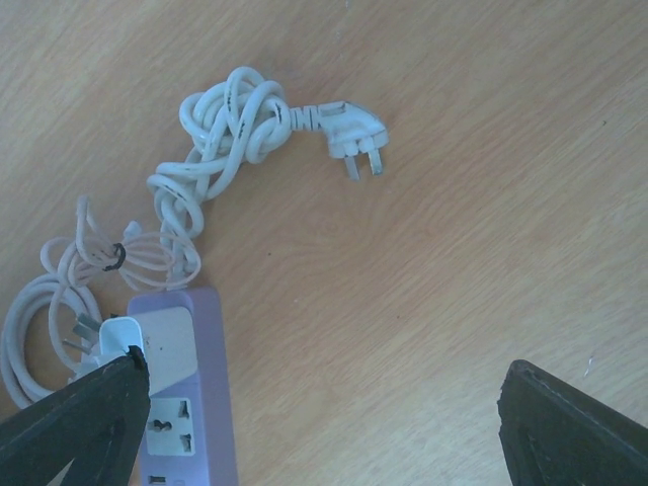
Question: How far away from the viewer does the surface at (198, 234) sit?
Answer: The distance between the lens and the surface at (198, 234) is 10.7 inches.

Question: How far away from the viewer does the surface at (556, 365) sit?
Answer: The distance between the lens and the surface at (556, 365) is 8.1 inches.

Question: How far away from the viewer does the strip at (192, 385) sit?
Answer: The distance between the lens and the strip at (192, 385) is 9.2 inches.

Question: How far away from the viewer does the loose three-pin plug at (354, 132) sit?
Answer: The distance between the lens and the loose three-pin plug at (354, 132) is 8.5 inches.

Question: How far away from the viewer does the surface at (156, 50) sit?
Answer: The distance between the lens and the surface at (156, 50) is 11.5 inches.

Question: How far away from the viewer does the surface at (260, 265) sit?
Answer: The distance between the lens and the surface at (260, 265) is 10.2 inches.

